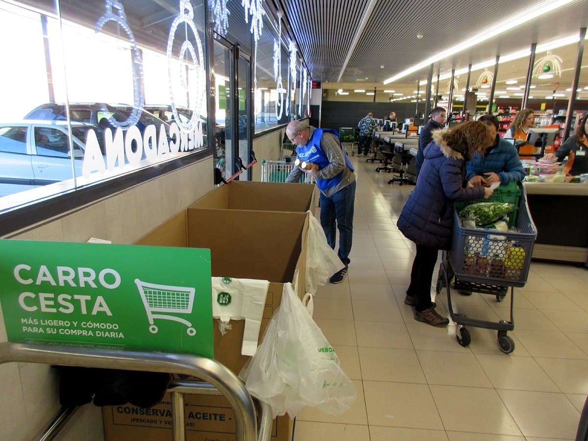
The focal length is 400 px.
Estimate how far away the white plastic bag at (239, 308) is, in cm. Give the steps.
Opposite edges: (242, 278), (242, 355)
True size ~ 26.9 cm
Size in pixels = 355 - 278 = 77 px
Depth = focal length * true size / size in pixels = 400 * 26.9 / 77 = 139.7 cm
